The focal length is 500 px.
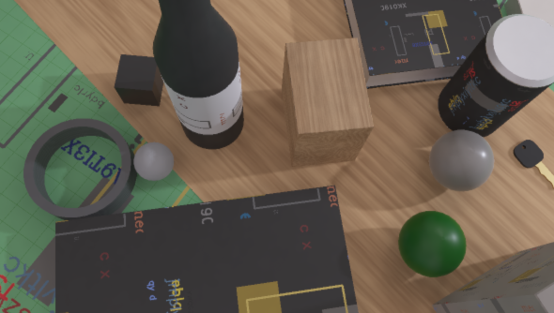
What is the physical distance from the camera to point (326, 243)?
43.1 cm

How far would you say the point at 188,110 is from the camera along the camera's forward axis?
39.3 centimetres

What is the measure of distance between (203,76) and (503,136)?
0.317m

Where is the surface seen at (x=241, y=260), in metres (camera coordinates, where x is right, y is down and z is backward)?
(-0.030, 0.089, -0.424)

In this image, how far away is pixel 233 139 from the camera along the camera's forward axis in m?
0.473

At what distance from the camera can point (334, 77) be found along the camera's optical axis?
16.02 inches

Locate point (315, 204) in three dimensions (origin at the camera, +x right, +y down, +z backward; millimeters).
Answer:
(34, 43, -441)

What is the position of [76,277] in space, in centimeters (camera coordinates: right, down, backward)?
(-16.6, 10.1, -41.6)

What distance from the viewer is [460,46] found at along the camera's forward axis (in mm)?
487

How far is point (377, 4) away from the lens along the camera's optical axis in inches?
19.67

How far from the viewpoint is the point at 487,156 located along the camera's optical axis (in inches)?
16.77

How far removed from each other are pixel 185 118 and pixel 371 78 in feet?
0.617

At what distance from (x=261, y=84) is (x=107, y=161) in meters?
0.166

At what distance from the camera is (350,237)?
45.3 cm

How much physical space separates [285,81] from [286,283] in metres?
0.177

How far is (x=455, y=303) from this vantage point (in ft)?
1.251
